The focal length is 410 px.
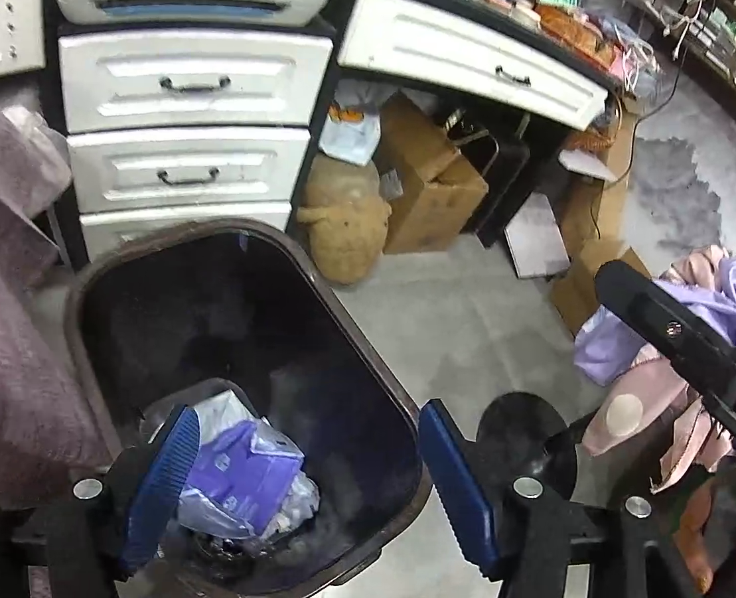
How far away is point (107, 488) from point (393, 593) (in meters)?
0.810

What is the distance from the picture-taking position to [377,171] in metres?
1.096

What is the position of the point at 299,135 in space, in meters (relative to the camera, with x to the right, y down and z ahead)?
(-0.117, -0.298, 0.692)

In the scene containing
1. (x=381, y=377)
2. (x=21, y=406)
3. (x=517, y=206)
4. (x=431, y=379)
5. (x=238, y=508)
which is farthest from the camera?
(x=517, y=206)

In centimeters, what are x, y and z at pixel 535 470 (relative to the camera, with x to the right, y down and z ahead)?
(44.3, 43.3, 92.2)

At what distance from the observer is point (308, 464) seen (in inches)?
18.23

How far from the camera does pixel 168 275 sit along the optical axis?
0.343m

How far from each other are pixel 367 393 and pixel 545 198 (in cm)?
150.6

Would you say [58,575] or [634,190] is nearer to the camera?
[58,575]

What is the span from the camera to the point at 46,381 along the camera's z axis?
158mm

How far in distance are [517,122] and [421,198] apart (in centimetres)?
46.7

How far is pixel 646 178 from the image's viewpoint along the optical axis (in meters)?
1.286

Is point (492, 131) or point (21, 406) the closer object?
point (21, 406)

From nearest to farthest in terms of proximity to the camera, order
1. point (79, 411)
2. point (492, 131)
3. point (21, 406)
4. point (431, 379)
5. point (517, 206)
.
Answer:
point (21, 406), point (79, 411), point (431, 379), point (492, 131), point (517, 206)

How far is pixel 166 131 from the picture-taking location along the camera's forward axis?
0.576 meters

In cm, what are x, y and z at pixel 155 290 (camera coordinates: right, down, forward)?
(-19.7, -0.8, 34.4)

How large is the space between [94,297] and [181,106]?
0.428 meters

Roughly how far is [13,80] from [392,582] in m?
1.122

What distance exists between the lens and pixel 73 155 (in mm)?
519

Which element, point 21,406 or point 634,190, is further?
point 634,190

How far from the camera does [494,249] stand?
1.423 metres

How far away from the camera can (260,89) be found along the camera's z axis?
0.596 meters

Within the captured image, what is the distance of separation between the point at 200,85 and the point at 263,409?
1.646ft
